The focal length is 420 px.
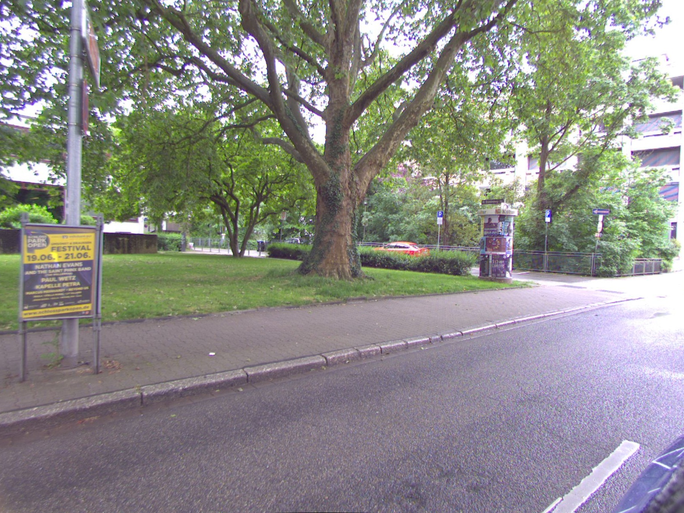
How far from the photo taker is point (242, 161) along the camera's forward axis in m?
26.4

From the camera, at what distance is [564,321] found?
31.3 ft

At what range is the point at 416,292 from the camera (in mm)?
11813

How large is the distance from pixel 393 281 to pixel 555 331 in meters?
5.31

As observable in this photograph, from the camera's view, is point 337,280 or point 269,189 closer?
point 337,280

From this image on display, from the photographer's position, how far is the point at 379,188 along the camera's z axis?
36.3 m

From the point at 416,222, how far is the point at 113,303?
93.1 ft

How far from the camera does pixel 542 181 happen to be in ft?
86.1

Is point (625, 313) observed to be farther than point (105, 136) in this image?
Yes

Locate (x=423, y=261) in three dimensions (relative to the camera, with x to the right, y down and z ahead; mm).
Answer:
(4122, 264, 21830)

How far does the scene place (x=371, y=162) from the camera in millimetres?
13106

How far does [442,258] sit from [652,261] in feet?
50.1

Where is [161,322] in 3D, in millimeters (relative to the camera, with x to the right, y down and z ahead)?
(-2929, 1035, 6777)

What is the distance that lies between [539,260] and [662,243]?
948 centimetres

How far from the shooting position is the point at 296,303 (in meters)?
8.94

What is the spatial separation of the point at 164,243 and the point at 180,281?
2497 cm

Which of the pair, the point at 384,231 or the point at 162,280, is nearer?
the point at 162,280

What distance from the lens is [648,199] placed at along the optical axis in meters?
30.5

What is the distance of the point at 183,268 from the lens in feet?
50.8

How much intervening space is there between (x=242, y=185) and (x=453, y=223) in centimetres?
1817

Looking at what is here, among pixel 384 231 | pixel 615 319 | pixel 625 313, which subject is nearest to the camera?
pixel 615 319

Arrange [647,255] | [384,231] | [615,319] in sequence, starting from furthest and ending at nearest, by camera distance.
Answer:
1. [384,231]
2. [647,255]
3. [615,319]

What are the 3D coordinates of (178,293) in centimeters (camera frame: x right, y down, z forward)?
(-349, 76, 890)
